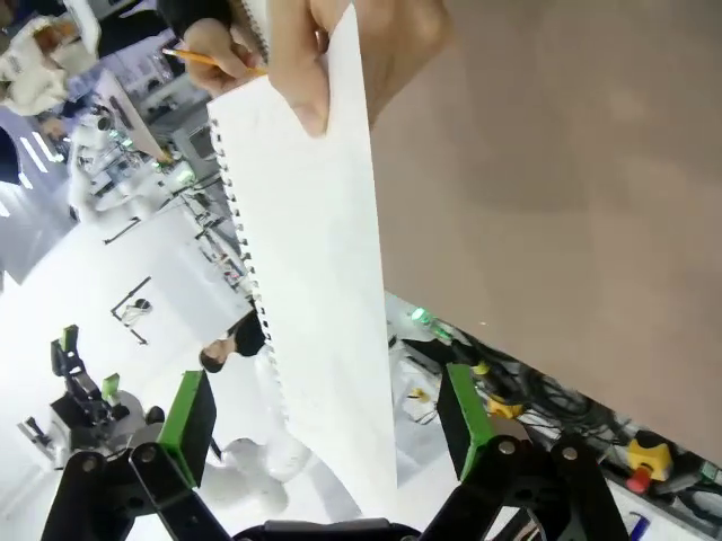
i need the depth for point (x=672, y=32)
Answer in mm. Answer in JSON.
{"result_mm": 127}
What's the distance to point (x=590, y=512) from the camera position, in mm? Answer in JSON.
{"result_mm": 70}
Is point (x=684, y=178) nearer the camera than point (x=119, y=258), or is it the reverse? Answer in JSON.
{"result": "point (x=684, y=178)"}
